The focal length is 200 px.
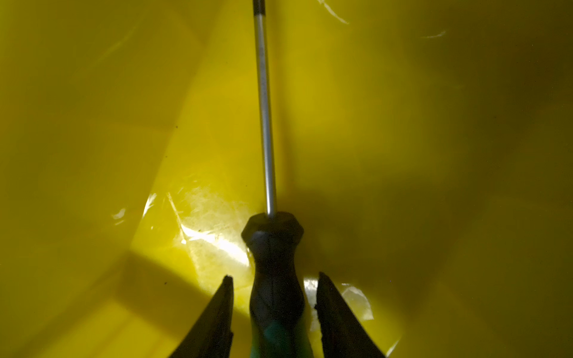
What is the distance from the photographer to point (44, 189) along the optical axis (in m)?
0.068

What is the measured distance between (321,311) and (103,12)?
0.417 feet

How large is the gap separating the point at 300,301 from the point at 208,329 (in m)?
0.033

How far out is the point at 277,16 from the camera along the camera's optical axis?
0.100m

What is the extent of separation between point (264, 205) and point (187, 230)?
0.048 meters

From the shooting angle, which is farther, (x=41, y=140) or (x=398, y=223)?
(x=398, y=223)

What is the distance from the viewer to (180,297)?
121mm

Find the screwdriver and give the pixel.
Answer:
[276, 245]

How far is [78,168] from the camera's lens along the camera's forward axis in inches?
2.95

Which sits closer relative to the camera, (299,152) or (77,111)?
(77,111)

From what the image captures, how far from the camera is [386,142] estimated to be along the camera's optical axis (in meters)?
0.102

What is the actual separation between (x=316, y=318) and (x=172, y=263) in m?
0.090

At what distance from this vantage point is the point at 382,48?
0.098 metres

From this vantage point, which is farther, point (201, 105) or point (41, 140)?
point (201, 105)

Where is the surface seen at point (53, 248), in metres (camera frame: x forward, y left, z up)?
(0.079, 0.089, -0.028)

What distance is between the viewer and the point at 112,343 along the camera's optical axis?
10.5 cm

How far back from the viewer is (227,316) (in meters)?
0.079

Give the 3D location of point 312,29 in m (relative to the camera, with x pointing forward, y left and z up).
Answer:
(0.099, -0.017, 0.067)
